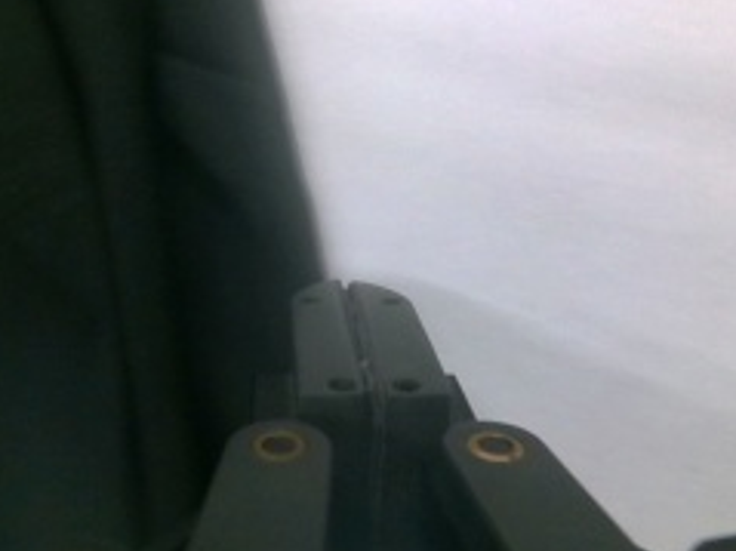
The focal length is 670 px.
Is the point at (660, 109) or the point at (69, 290) the nearer one?
The point at (660, 109) sits closer.
What's the extra depth of the point at (525, 16) beyond the point at (398, 330)? Use inches.
Depth difference is 2.4 inches.
Compute the depth of the point at (29, 173) in camera coordinates. Use inches.
I'd estimate 6.8 inches.
Need depth of the point at (38, 333) from the camera. Use inches.
6.3 inches or so.
What's the camera's distance to the point at (146, 118)? Use inches.
Maybe 6.7 inches.
Any idea how far the point at (29, 173) is from the point at (398, 330)? Use inches.
roughly 5.1 inches
